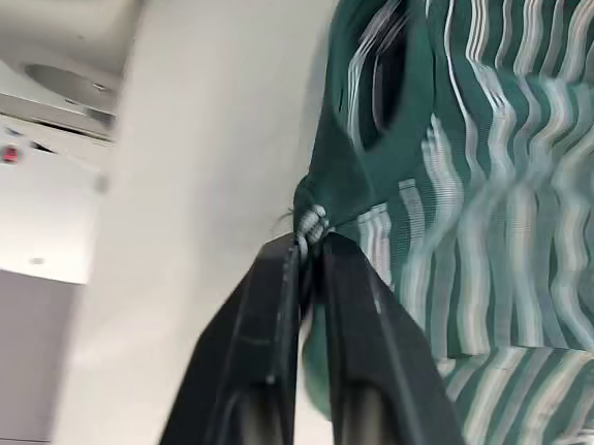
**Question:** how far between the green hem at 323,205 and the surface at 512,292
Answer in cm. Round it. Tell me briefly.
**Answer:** 12 cm or so.

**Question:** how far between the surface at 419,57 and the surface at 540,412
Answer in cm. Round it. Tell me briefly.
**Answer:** 19 cm or so.

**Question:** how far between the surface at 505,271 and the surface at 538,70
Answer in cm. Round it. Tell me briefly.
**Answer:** 11 cm or so.

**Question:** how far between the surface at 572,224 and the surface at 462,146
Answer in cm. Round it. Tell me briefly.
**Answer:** 8 cm or so.

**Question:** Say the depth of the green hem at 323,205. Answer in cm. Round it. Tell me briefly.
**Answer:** About 11 cm.

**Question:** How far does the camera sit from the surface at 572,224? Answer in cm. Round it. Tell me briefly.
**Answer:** Maybe 16 cm.

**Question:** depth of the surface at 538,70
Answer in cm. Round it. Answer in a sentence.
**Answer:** It's 16 cm away.

